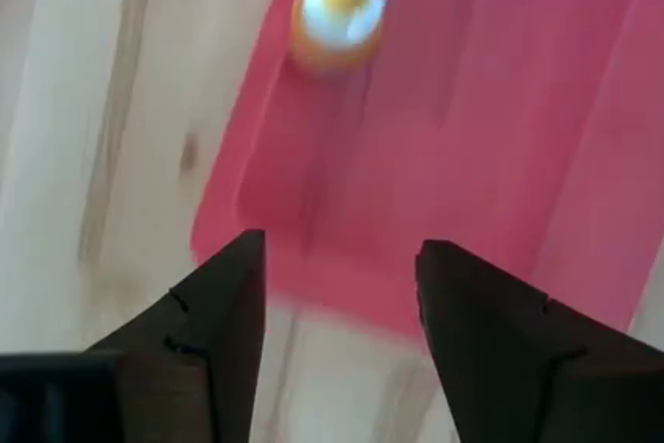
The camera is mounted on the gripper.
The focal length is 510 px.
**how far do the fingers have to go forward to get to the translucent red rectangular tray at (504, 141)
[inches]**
6.4

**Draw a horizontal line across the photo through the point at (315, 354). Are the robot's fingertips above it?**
yes

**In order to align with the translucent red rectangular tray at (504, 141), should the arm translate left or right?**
right

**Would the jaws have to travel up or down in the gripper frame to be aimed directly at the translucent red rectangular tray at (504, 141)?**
down

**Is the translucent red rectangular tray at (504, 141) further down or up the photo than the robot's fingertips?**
up

